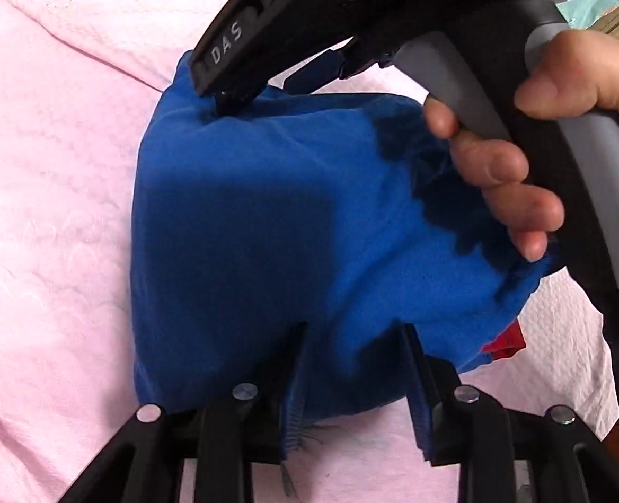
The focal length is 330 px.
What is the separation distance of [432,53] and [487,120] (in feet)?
0.09

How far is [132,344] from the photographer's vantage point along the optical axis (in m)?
0.12

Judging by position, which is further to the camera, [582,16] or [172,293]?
[582,16]

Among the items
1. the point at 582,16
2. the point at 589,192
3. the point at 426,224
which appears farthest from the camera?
the point at 582,16

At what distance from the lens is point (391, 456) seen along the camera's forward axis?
0.424 feet

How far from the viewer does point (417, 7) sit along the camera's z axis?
6.4cm

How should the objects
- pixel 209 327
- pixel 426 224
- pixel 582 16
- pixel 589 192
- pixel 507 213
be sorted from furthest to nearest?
pixel 582 16, pixel 426 224, pixel 209 327, pixel 507 213, pixel 589 192

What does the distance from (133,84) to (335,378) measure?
0.668 feet

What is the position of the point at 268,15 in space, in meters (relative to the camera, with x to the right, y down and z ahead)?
(-0.013, -0.063, 0.070)

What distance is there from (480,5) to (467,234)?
0.09 m

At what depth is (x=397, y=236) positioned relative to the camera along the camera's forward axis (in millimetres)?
129

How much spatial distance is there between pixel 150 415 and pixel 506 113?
12.9 centimetres

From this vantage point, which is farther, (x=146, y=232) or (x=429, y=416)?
(x=146, y=232)

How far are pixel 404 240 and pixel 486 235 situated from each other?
0.127ft

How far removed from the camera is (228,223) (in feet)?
0.37

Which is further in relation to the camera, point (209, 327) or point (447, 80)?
point (209, 327)

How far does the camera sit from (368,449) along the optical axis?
0.13 m

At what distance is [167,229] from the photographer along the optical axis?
0.361 feet

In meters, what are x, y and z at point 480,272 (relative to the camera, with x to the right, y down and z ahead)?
(0.072, 0.009, 0.124)

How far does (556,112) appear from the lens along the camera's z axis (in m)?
0.06

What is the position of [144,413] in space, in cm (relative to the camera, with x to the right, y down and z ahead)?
(-4.5, 4.2, 7.0)

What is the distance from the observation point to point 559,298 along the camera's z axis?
0.23m

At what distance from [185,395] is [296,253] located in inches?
2.60
